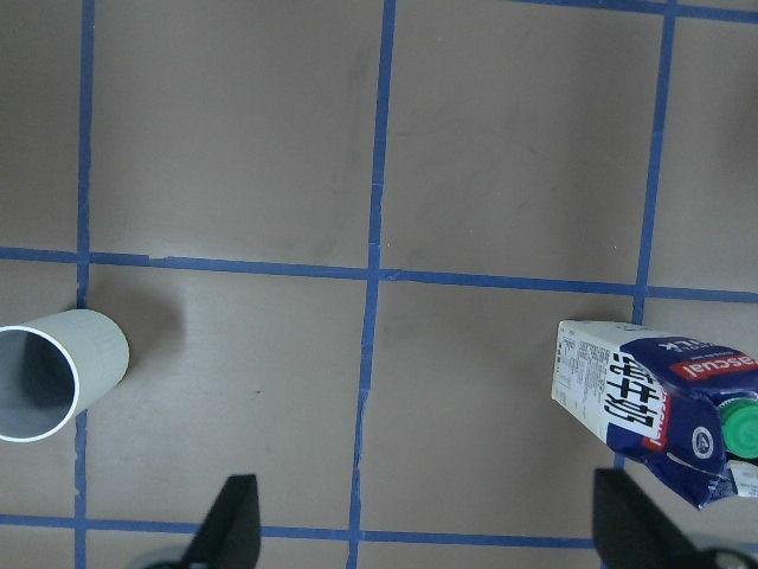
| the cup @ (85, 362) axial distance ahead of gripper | 9.2 inches |
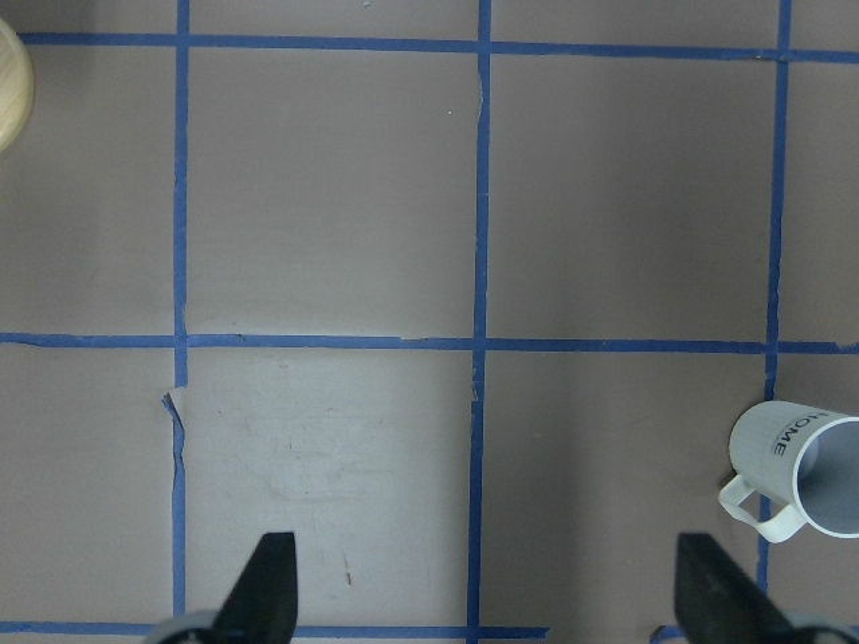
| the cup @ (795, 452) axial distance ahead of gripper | 10.1 inches |
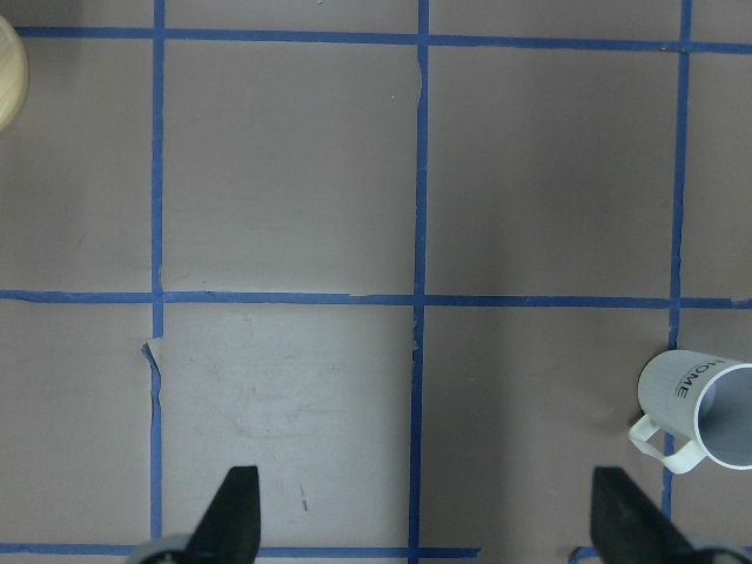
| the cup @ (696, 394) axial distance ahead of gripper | 10.1 inches |
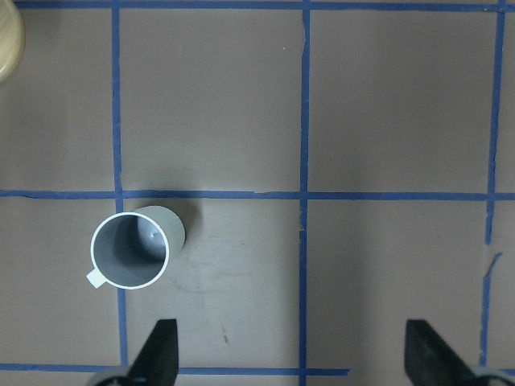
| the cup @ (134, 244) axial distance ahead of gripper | 12.9 inches |
